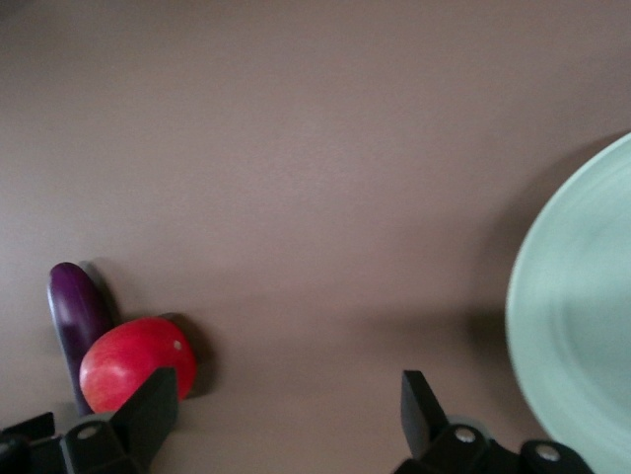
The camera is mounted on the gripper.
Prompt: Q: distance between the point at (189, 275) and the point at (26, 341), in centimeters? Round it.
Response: 22

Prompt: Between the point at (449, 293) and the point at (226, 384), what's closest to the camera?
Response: point at (449, 293)

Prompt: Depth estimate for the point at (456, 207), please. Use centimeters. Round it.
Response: 25

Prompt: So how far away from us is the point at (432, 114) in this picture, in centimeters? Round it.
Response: 24

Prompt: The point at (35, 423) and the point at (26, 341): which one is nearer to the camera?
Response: point at (35, 423)

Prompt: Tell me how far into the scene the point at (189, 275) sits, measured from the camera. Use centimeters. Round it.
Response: 31

